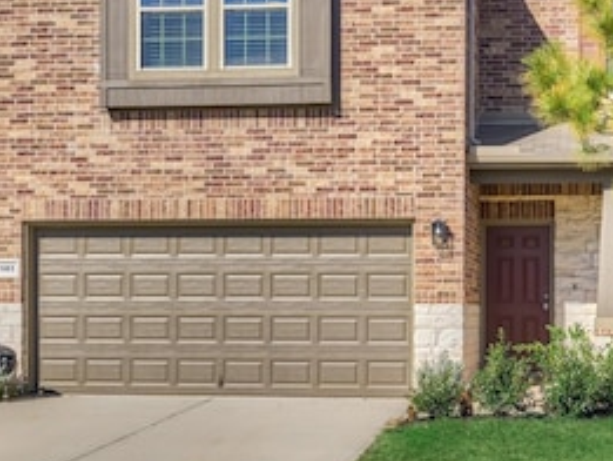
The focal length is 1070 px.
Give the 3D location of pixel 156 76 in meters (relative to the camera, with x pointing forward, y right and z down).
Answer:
(13.28, -1.80, -1.87)

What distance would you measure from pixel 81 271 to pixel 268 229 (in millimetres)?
2464

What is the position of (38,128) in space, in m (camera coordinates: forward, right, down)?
(13.69, -3.30, -1.26)

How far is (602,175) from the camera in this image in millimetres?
12836

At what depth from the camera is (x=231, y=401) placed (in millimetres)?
12954

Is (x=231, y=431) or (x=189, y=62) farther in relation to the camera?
(x=189, y=62)

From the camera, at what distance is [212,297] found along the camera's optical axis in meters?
13.4

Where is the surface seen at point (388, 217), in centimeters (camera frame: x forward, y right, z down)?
(1274, 99, -15)

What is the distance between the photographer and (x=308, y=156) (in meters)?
13.0

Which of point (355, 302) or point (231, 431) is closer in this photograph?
point (231, 431)

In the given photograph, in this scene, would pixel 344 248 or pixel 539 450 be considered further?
pixel 344 248

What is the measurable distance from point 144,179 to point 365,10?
3398 millimetres

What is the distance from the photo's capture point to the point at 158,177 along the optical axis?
526 inches

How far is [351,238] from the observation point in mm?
13056

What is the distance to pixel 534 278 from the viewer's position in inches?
558

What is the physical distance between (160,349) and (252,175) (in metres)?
2.48

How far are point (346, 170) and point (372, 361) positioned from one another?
2.32 meters

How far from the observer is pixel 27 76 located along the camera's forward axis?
1373 cm

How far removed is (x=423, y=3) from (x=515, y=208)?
10.3 feet

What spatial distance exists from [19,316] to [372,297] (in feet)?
14.5

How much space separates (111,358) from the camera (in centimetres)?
1365
